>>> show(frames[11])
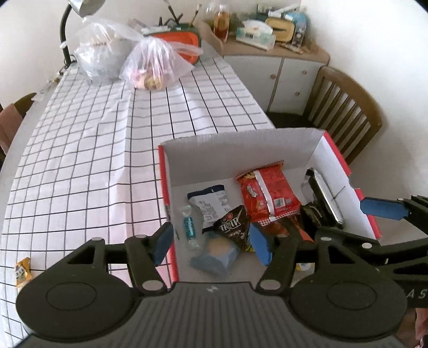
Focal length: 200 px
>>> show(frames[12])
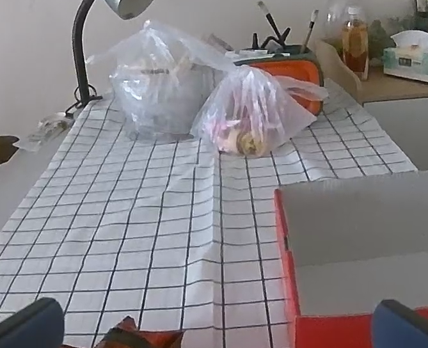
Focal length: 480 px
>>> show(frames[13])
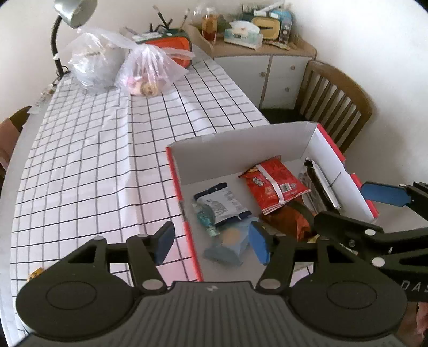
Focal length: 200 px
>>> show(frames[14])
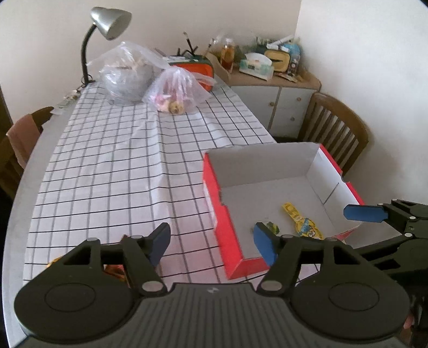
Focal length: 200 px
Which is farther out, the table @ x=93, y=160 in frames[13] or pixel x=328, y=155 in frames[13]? table @ x=93, y=160 in frames[13]
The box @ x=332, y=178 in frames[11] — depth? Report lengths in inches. 11.6
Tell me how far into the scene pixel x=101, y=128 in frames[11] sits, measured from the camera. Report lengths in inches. 16.4
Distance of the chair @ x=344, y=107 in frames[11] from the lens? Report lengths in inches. 29.8
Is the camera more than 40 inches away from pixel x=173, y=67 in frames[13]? No
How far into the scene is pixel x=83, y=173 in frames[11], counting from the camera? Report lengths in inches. 13.7
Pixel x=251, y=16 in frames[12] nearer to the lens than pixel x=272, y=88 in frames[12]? No
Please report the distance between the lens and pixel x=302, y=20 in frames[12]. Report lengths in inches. 49.0
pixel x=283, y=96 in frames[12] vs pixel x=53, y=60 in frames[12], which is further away pixel x=53, y=60 in frames[12]
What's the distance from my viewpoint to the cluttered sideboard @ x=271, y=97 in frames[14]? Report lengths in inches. 37.5
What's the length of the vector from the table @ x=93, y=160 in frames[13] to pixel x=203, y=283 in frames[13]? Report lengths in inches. 16.9
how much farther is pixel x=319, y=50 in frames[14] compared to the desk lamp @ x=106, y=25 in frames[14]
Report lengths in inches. 15.9
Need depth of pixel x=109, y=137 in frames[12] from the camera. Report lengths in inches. 40.3
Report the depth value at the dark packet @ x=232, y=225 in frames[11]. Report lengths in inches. 10.3
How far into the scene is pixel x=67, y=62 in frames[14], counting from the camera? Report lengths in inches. 28.0
